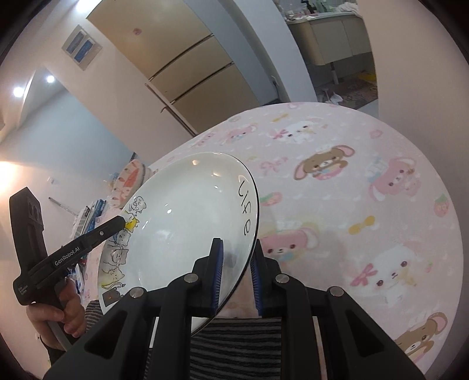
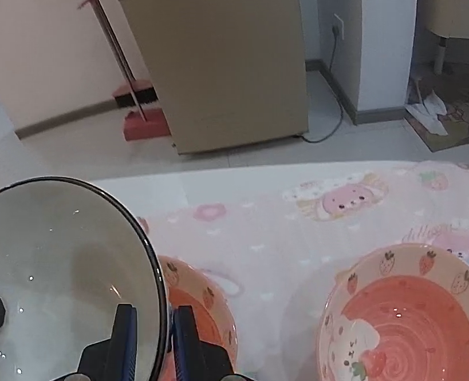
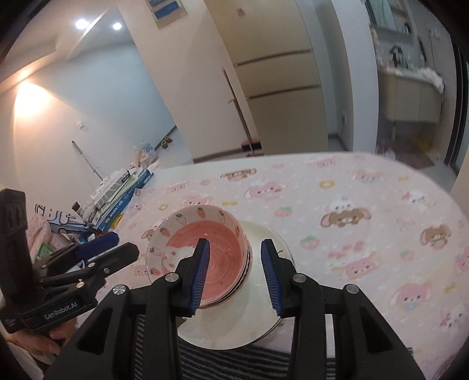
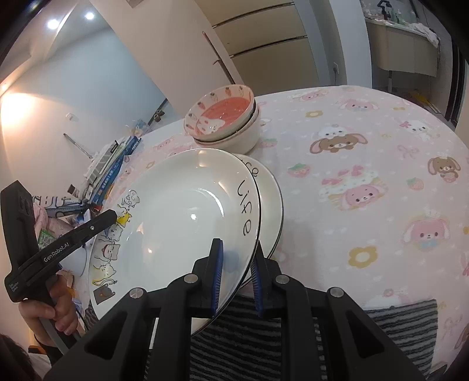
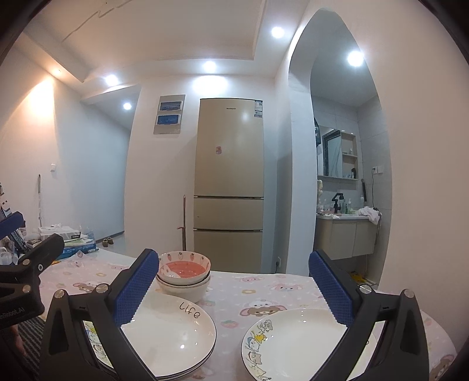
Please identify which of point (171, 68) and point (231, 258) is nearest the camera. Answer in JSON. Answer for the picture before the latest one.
{"estimate": "point (231, 258)"}

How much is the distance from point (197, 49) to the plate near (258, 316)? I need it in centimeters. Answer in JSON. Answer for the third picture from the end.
{"estimate_cm": 181}

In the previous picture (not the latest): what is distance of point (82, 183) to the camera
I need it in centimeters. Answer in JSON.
{"estimate_cm": 54}

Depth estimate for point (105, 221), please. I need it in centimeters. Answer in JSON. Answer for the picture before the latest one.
{"estimate_cm": 17}

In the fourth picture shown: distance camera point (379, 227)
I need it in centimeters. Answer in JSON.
{"estimate_cm": 15}

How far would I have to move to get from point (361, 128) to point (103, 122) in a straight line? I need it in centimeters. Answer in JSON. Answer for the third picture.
{"estimate_cm": 313}

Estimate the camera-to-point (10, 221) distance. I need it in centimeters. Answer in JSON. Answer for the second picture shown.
{"estimate_cm": 13}

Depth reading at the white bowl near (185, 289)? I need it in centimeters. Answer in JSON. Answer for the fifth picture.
{"estimate_cm": 30}

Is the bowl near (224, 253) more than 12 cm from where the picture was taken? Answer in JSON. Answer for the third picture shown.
{"estimate": true}

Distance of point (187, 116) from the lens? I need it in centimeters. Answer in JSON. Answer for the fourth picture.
{"estimate_cm": 28}

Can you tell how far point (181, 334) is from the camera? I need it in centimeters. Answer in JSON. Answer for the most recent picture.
{"estimate_cm": 21}

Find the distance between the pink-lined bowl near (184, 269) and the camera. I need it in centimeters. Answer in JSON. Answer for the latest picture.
{"estimate_cm": 39}

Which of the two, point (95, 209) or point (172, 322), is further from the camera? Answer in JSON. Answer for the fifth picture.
{"estimate": "point (95, 209)"}

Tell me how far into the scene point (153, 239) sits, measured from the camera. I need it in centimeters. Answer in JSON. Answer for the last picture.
{"estimate_cm": 176}

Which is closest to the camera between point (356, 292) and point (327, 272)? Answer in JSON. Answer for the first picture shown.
{"estimate": "point (356, 292)"}

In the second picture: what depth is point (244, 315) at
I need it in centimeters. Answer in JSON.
{"estimate_cm": 24}

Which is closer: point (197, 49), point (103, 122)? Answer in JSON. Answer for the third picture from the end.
{"estimate": "point (197, 49)"}

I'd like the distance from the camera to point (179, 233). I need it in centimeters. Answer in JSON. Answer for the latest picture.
{"estimate_cm": 176}

